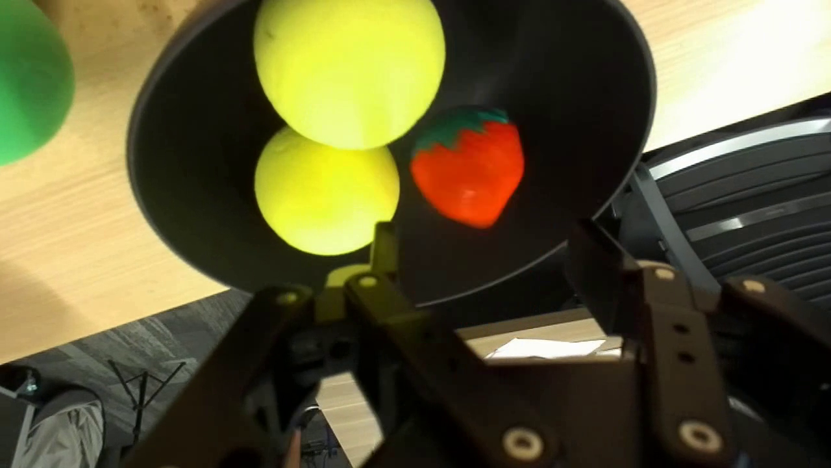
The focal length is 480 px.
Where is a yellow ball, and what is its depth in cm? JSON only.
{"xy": [347, 52], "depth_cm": 13.8}
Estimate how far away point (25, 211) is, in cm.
23.1
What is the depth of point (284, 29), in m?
0.141
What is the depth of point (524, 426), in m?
0.069
